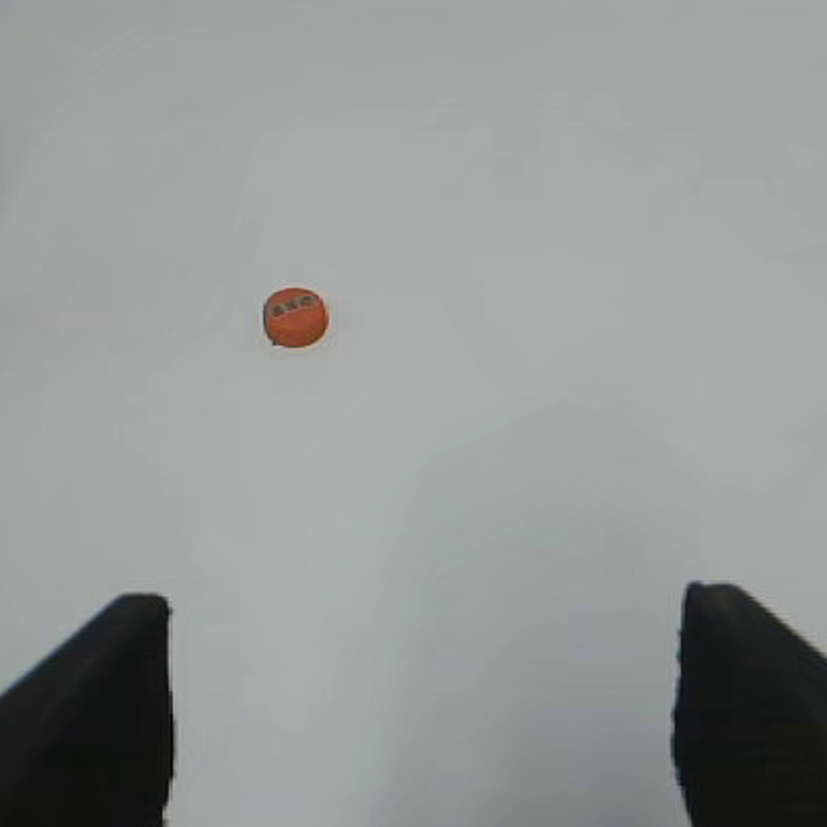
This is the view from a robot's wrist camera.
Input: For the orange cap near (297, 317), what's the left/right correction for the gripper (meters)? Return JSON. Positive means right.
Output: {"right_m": -0.056}
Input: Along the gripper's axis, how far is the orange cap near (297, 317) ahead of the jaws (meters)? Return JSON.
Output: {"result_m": 0.359}
